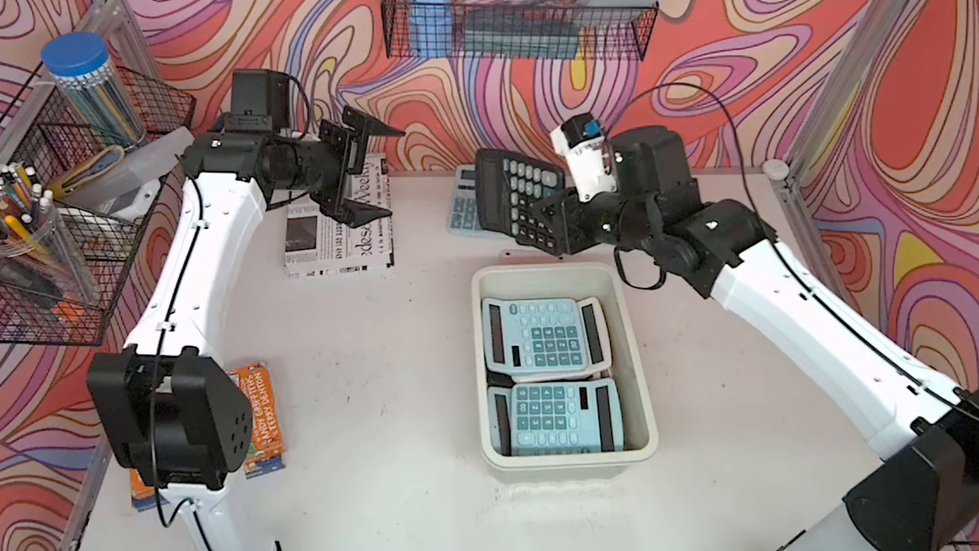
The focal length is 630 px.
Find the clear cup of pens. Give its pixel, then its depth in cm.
(11, 224), 57.3 cm
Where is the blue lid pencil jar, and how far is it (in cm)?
(107, 108), 75.1 cm
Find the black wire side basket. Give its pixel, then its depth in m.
(39, 241), 0.626 m
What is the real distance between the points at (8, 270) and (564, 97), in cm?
86.3
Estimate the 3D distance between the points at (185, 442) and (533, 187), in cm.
47.0
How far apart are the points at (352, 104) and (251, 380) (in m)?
0.522
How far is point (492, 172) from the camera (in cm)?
82.0
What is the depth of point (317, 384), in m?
0.950
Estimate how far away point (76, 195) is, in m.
0.753
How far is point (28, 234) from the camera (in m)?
0.612
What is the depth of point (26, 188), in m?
0.637
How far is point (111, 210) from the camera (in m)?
0.744
